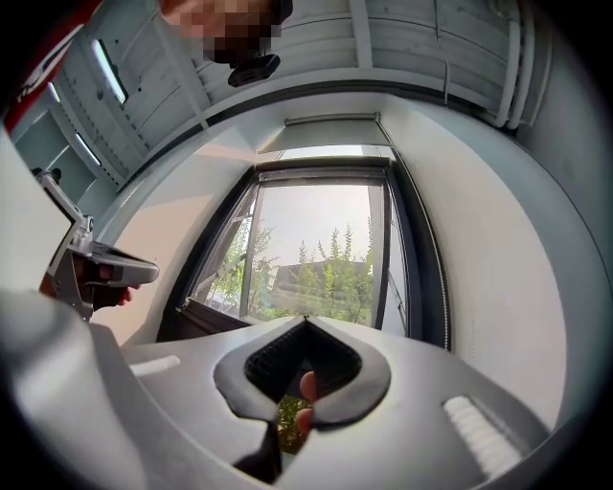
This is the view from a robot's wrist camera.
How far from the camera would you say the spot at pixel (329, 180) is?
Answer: It's 71.3 cm away.
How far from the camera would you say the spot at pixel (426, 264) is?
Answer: It's 30.1 cm away.
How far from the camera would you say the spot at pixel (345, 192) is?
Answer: It's 70.8 cm away.
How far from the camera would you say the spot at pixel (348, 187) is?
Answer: It's 70.8 cm away.
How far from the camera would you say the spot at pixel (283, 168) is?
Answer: It's 71.2 cm away.
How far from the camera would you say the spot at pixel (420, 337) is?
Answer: It's 23.6 cm away.
